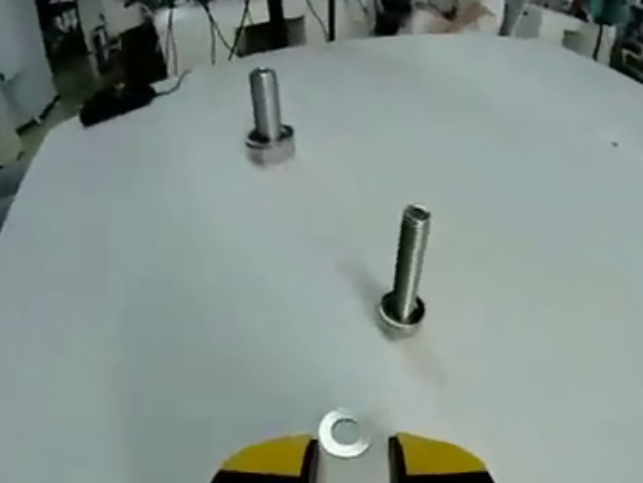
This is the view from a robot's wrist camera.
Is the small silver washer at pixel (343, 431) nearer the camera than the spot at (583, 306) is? Yes
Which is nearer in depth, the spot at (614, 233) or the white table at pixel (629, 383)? Pretty sure it's the white table at pixel (629, 383).
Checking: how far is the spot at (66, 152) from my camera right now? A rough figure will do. Maybe 35 centimetres.
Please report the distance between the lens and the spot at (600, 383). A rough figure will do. 12 centimetres or so.
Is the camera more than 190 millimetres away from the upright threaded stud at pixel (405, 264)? No
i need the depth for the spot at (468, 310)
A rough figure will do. The spot at (468, 310) sits about 16 centimetres away.
